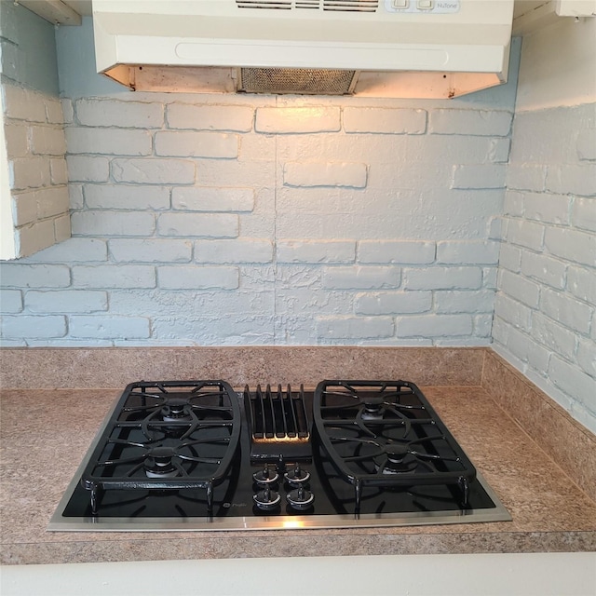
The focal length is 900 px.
measured depth of the brick at pixel (x=119, y=114): 1.8 meters
physical length of the brick at pixel (x=119, y=114): 0.2 meters
the gas cooktop at pixel (x=272, y=462) size along longest axis: 0.7 meters
object length the range hood underside at pixel (x=356, y=87): 0.8 meters
